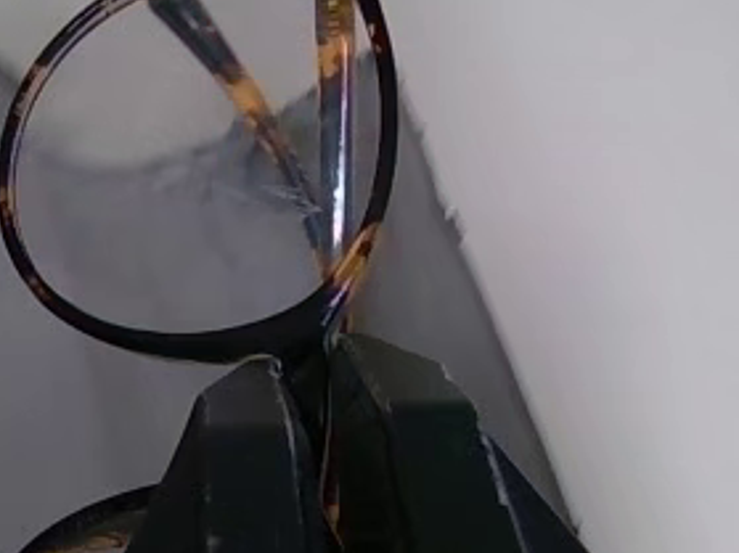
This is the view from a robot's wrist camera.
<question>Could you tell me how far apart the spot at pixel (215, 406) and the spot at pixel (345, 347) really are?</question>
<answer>14 mm</answer>
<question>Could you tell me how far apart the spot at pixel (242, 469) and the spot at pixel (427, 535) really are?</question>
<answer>14 mm</answer>
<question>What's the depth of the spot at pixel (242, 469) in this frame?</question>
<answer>72 mm</answer>
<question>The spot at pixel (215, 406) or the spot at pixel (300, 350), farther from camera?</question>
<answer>The spot at pixel (300, 350)</answer>
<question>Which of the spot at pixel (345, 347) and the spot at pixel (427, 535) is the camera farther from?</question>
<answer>The spot at pixel (345, 347)</answer>
